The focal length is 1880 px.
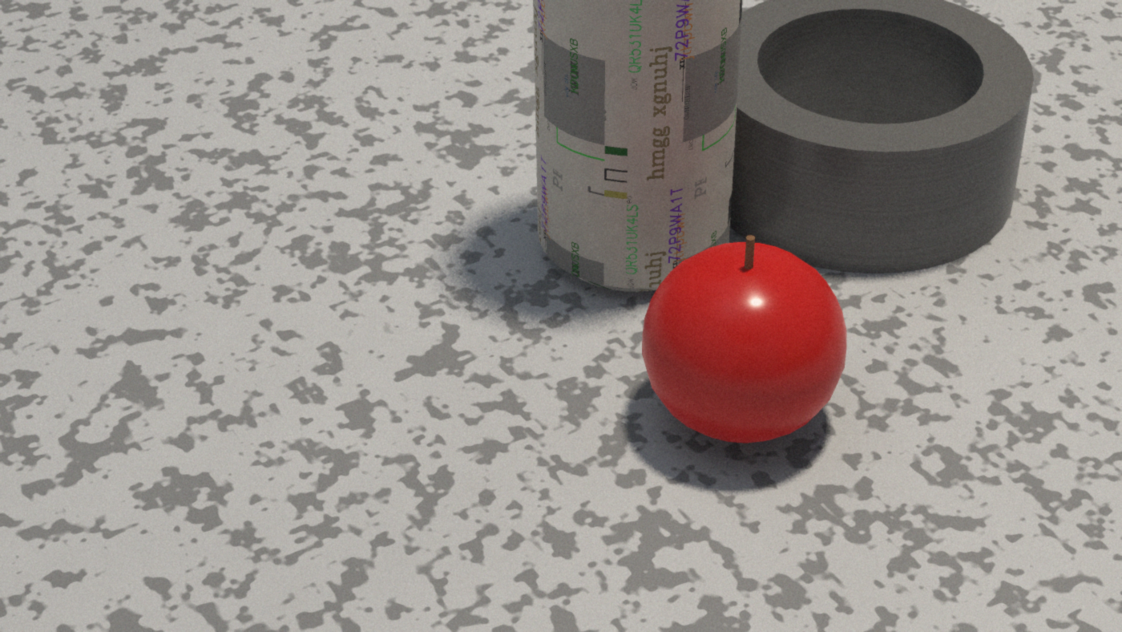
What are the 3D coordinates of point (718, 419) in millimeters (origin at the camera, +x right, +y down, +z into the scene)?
(45, 29, 533)

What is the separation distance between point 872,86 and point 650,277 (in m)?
0.136

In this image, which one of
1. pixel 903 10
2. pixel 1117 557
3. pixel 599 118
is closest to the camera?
pixel 1117 557

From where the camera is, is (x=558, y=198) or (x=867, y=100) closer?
(x=558, y=198)

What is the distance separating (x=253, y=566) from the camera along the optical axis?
0.520 meters

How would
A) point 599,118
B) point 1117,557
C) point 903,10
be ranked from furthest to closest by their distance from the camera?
point 903,10, point 599,118, point 1117,557

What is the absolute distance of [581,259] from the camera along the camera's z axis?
607mm

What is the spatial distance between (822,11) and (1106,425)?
0.187 m

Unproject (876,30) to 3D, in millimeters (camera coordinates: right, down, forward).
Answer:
(112, -102, 670)

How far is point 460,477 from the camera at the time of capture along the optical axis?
21.54 inches

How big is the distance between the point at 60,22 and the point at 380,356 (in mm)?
260

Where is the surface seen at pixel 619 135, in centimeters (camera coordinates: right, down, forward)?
(1.8, -5.5, 57.2)

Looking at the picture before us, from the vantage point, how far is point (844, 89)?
68.6 cm

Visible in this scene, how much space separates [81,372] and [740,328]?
210mm

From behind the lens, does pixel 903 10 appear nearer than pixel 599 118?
No

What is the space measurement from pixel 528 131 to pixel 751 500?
0.207 metres

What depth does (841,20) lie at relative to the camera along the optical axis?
66.8cm

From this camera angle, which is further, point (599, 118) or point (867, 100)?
point (867, 100)

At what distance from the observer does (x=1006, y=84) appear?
62.4 cm

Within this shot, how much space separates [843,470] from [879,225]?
0.326 ft

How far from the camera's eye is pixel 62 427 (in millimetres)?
566

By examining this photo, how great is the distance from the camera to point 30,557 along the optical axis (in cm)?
52.3

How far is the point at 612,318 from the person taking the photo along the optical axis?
0.605 meters
